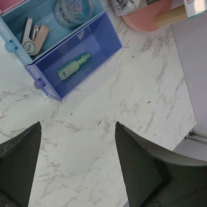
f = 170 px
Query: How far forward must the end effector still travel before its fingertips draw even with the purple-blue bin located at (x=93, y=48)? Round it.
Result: 26 centimeters.
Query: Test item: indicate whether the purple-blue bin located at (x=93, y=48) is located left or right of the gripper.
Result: Right.
